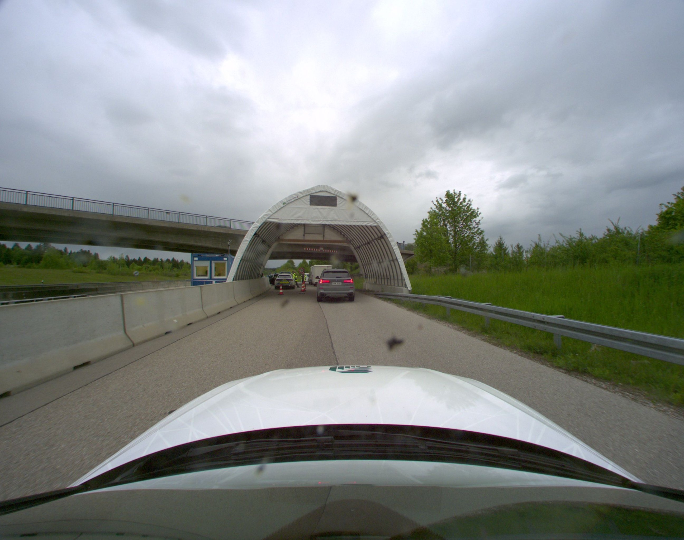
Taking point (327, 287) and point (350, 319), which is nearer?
point (350, 319)

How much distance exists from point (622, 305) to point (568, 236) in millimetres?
10364

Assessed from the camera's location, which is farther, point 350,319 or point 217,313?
point 217,313

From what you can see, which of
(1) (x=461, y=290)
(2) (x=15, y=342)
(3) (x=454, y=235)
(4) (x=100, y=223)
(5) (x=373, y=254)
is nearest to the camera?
(2) (x=15, y=342)

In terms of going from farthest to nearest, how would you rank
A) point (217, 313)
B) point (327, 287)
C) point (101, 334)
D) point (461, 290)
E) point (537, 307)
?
point (327, 287) > point (461, 290) > point (217, 313) > point (537, 307) > point (101, 334)

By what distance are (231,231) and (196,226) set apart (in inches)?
135

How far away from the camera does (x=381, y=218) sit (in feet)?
51.0

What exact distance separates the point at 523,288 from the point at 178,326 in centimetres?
1141

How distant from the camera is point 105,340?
4988 mm

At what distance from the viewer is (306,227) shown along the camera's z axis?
24882 mm

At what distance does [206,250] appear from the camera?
33861 millimetres

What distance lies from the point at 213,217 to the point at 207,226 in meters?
1.11

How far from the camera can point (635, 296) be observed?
19.3 ft

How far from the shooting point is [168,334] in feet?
21.9

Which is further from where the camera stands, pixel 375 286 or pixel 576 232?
pixel 375 286

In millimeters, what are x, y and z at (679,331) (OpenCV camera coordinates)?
(5598, 1048, 4304)

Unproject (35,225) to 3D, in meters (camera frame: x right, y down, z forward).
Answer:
(-26.40, -3.65, 21.72)

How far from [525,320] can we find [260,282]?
699 inches

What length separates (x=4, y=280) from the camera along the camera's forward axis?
4553 cm

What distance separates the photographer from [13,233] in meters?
24.3

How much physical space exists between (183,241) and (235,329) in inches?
1026

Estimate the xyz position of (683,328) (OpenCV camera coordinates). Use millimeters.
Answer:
(5633, 999, 4282)

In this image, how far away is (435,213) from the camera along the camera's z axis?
30420 mm
